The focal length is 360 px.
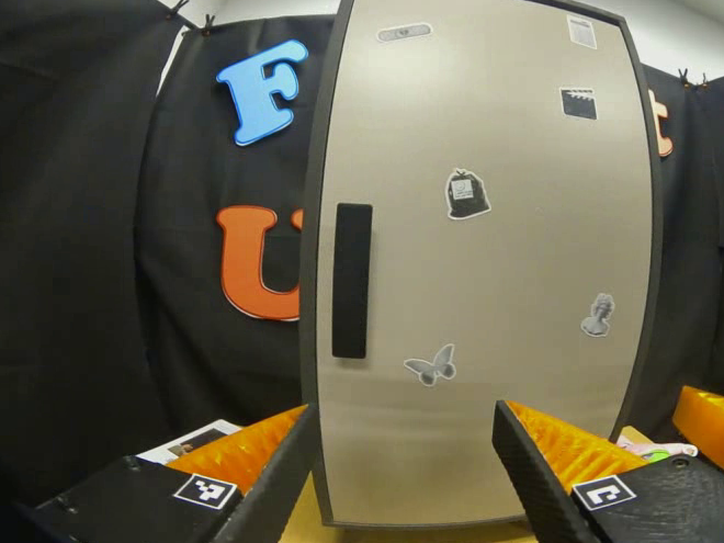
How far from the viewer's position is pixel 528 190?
29.5 cm

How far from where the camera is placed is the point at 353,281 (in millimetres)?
295

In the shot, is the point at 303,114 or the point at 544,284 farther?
the point at 303,114

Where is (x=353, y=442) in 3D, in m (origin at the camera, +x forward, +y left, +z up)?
(0.334, 0.016, -0.207)

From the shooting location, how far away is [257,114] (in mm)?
823

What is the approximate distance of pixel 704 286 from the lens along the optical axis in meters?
0.631

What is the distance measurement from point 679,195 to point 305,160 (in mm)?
1022

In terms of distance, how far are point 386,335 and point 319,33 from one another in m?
0.993

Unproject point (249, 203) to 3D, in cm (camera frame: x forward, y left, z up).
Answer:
(82.8, 28.4, 18.6)

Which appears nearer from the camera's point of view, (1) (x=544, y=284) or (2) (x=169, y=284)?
(1) (x=544, y=284)

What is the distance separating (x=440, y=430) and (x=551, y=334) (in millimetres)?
160

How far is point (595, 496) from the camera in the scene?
0.190ft

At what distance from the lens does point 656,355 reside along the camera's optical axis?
0.673m

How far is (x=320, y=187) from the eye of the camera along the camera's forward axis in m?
0.311

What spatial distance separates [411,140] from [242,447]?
29.9 cm

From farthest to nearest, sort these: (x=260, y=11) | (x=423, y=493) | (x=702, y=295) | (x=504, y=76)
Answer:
(x=260, y=11)
(x=702, y=295)
(x=423, y=493)
(x=504, y=76)

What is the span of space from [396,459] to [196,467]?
304mm

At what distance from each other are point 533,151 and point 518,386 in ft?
0.882

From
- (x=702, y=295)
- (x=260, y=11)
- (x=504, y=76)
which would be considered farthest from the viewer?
(x=260, y=11)

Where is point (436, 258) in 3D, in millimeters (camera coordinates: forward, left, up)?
(309, -66, 13)

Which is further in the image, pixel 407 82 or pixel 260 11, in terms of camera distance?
pixel 260 11

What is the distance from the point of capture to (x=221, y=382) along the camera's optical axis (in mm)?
843

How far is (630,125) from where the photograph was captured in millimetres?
273
